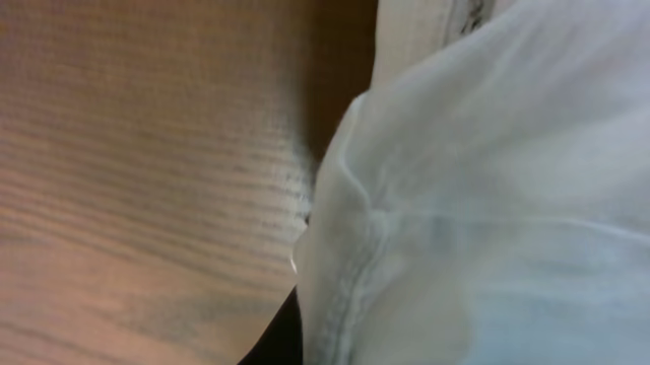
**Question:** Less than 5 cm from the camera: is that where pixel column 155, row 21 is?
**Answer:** No.

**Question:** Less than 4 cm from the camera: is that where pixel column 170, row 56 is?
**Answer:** No.

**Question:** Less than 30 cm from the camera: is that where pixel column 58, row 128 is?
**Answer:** Yes.

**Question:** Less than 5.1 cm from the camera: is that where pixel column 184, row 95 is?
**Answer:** No.

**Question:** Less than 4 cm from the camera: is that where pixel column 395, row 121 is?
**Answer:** No.

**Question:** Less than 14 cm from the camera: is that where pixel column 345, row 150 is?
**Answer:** Yes.

